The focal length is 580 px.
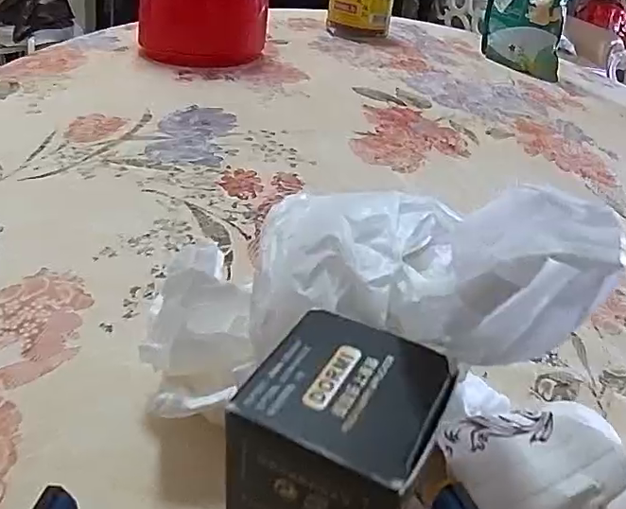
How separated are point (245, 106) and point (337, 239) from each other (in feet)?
1.213

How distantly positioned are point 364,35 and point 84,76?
405 mm

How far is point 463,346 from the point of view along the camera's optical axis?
4.58 inches

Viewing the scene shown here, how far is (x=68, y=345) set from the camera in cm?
22.7

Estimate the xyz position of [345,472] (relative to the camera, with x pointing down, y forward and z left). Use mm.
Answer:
(39, 101, -6)

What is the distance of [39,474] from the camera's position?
0.174m

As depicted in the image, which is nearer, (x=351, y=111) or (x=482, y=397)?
(x=482, y=397)

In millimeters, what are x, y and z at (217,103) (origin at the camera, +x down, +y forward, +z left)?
(-130, 484, 78)

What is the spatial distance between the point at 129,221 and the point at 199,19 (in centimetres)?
31.9

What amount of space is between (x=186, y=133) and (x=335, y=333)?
0.328m

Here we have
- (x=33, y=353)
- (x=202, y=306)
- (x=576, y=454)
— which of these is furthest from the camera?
(x=33, y=353)

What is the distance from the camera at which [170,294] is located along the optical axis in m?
0.184

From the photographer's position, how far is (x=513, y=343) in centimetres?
10.8

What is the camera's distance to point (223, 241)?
31.0 cm

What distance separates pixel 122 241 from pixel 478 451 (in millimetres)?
216

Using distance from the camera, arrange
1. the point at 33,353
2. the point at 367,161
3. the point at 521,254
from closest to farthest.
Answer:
the point at 521,254 → the point at 33,353 → the point at 367,161

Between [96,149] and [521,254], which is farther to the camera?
[96,149]

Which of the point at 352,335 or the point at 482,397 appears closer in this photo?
the point at 352,335

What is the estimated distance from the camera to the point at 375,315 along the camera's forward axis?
13.2 cm

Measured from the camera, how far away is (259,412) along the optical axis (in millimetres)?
109

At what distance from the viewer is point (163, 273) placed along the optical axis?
0.917 feet

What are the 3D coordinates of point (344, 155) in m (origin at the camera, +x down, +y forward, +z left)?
(-0.073, 0.427, -0.024)

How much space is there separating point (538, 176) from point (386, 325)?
39.2cm
